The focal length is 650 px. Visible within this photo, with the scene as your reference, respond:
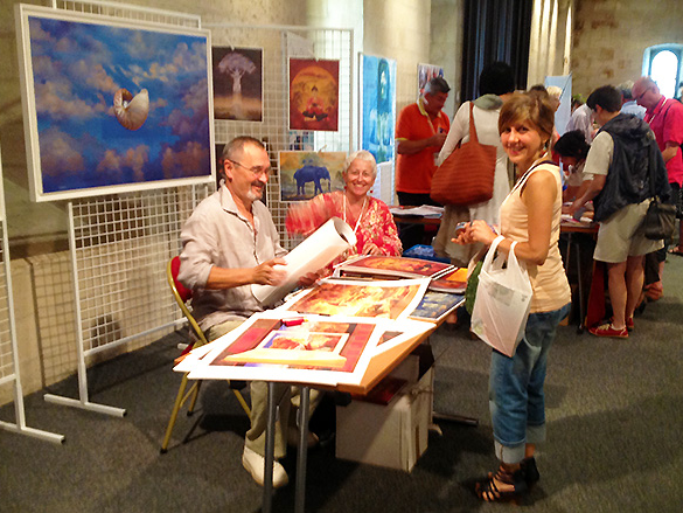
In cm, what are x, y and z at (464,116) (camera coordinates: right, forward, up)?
(70, 366, 80)

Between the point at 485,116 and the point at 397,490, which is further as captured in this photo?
the point at 485,116

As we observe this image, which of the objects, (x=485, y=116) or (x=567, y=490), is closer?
(x=567, y=490)

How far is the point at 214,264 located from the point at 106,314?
1517 mm

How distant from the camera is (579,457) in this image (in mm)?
2648

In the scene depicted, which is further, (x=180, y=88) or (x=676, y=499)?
(x=180, y=88)

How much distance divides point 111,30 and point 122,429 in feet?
5.76

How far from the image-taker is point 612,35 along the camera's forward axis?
15.3 metres

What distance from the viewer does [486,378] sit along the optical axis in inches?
137

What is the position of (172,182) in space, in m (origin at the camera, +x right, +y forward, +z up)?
(-0.86, 3.32, 0.37)

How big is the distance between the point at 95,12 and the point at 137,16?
216mm

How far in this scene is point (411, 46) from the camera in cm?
652

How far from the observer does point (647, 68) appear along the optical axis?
50.4 ft

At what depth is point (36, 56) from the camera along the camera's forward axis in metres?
2.61

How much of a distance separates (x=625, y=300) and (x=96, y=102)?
3294mm

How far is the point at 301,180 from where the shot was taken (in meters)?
3.83

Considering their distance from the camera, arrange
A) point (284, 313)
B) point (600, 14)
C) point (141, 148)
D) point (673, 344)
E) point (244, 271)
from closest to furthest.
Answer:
point (284, 313)
point (244, 271)
point (141, 148)
point (673, 344)
point (600, 14)

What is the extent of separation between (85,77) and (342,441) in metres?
1.87

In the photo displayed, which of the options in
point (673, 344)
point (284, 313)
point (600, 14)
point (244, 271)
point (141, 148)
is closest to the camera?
point (284, 313)

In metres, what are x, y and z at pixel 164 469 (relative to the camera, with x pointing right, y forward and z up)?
(-0.70, 2.58, -0.84)

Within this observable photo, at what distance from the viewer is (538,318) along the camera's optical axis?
2.10m

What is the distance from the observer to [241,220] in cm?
253

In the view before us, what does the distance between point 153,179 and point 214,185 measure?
0.88 meters
